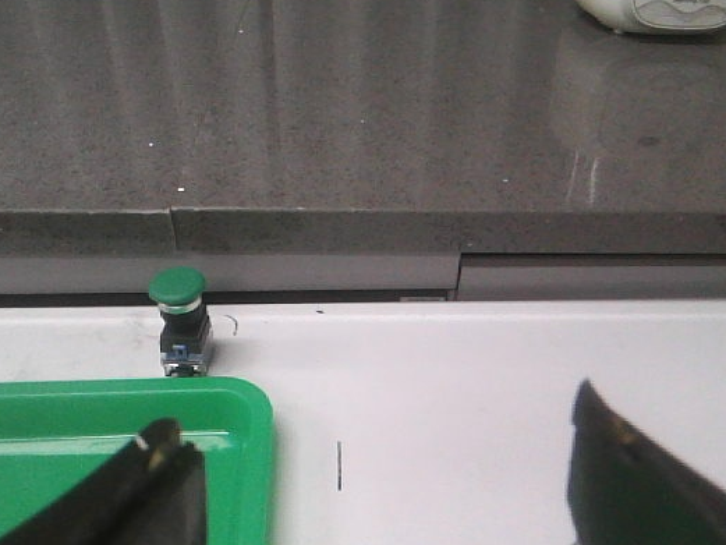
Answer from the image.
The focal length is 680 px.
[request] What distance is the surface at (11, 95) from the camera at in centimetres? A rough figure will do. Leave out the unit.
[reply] 68
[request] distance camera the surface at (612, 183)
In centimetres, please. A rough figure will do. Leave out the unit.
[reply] 57
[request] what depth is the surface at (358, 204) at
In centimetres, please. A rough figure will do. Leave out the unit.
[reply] 53
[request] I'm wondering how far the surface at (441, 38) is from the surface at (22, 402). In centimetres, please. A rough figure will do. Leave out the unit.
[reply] 66
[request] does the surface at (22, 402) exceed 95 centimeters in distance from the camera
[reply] no
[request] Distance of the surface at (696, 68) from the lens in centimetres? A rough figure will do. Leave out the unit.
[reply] 81
